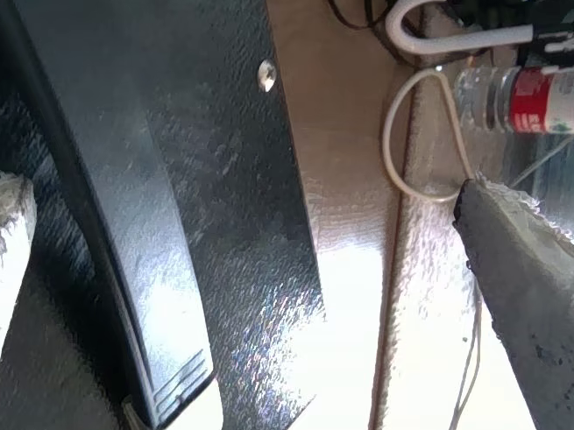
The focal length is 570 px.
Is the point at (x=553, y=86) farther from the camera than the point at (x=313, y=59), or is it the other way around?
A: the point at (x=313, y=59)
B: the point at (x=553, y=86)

B

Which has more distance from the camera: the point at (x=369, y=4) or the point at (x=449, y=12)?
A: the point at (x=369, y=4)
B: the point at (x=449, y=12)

B

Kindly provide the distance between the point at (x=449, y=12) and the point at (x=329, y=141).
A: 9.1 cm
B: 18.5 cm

B

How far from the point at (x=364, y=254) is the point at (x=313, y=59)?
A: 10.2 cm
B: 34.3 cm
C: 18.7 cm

C

